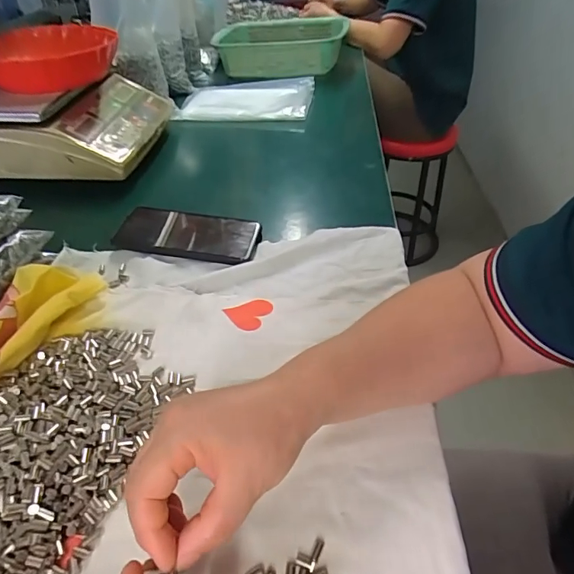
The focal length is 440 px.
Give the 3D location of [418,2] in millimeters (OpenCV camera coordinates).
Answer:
(301, -655, 1031)

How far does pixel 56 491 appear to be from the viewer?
27.8 cm

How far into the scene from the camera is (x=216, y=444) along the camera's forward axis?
218 mm

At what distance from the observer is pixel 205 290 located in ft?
1.450

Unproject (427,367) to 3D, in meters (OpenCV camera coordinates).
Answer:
(0.096, 0.055, 0.302)

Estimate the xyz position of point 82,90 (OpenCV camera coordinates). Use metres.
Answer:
(-0.302, -0.290, 0.639)

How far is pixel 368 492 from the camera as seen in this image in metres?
0.289

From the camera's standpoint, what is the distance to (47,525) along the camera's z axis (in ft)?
0.863

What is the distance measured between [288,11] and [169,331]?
4.466ft

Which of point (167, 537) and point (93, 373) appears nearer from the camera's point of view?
point (167, 537)

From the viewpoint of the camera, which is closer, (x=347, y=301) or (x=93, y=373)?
(x=93, y=373)

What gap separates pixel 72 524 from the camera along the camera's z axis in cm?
27.0

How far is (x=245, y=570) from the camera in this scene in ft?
0.836

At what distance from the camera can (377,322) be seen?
0.323 m

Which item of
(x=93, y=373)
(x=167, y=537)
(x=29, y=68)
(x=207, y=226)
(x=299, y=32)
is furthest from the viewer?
(x=299, y=32)

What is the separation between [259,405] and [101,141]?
52.8 centimetres

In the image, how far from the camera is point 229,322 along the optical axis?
1.356 feet

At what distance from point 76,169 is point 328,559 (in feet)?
1.844

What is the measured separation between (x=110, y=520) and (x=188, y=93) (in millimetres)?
877

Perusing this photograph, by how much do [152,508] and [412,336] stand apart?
0.654ft

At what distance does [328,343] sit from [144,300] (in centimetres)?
20.9

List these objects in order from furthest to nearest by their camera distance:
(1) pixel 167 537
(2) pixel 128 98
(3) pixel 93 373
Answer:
(2) pixel 128 98 → (3) pixel 93 373 → (1) pixel 167 537

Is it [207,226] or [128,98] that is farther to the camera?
[128,98]
